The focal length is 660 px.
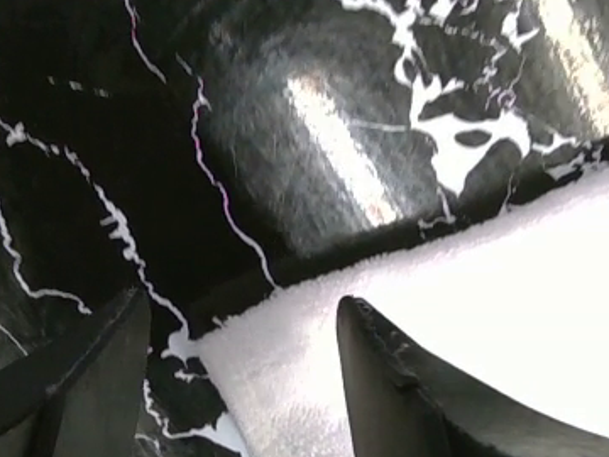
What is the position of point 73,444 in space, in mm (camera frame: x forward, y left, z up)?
(84, 30, -28)

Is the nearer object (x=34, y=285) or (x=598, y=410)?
(x=34, y=285)

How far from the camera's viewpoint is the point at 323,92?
0.536ft

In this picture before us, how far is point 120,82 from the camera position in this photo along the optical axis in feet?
0.497

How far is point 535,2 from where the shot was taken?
16.9cm

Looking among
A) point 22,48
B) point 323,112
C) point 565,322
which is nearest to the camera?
point 22,48

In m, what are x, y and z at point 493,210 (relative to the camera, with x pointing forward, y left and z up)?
(0.183, -0.051, 0.005)

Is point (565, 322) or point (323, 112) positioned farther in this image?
point (565, 322)

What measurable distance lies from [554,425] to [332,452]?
9.5cm

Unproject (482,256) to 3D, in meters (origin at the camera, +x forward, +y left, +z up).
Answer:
(0.181, -0.047, -0.007)

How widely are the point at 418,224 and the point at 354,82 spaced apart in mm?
42

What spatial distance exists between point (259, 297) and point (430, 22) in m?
0.082

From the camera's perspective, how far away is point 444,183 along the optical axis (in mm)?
178

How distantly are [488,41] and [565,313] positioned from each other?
0.250ft

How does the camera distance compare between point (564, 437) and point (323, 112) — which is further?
point (323, 112)

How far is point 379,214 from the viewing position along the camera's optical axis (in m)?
0.176

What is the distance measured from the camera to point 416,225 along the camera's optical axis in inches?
7.06

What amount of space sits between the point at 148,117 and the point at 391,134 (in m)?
0.061

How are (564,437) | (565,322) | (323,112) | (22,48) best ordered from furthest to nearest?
(565,322), (323,112), (22,48), (564,437)

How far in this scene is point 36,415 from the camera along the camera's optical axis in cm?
7.5

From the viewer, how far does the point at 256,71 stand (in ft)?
0.519

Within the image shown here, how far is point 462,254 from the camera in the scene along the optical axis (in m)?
0.181

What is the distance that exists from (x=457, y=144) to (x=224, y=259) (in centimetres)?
6.8
